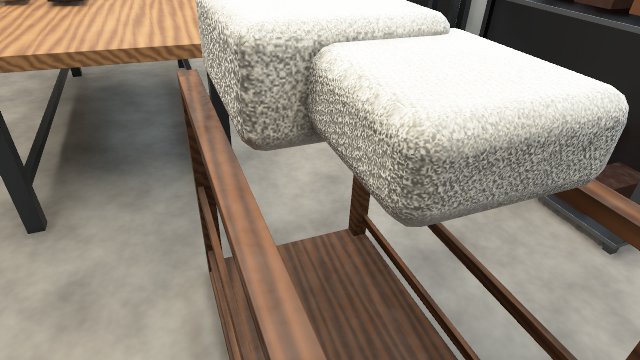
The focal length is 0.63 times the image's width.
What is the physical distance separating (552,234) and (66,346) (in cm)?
210.1

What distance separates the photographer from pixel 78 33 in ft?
5.676

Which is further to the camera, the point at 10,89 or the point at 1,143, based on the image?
the point at 10,89

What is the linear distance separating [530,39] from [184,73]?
238.5 cm

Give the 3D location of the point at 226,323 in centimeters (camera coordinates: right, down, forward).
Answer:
(-29.8, 45.8, 130.0)

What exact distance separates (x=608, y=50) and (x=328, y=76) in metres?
2.271

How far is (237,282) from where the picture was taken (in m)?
1.588

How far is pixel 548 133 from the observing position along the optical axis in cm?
54.3

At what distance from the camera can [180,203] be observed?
2.079m

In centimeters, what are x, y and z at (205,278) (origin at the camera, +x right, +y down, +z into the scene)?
(-46.8, 40.3, 166.5)

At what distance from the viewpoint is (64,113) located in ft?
9.555

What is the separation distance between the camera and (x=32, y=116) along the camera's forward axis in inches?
112.34

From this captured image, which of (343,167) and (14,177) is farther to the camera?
(343,167)

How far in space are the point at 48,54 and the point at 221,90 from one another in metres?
0.999

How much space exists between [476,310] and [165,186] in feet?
5.375

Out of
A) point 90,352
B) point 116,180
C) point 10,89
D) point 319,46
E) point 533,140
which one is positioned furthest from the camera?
point 10,89

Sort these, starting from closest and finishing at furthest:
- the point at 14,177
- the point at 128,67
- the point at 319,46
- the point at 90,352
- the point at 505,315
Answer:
the point at 319,46, the point at 90,352, the point at 505,315, the point at 14,177, the point at 128,67

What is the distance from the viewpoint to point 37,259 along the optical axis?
1.719 m

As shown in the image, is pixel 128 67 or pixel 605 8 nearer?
pixel 605 8

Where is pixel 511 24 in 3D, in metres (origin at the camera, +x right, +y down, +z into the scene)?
(1.313, -1.066, 2.793)

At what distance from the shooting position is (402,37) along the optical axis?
0.784m

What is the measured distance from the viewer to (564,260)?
72.02 inches

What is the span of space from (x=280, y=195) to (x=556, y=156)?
5.545ft
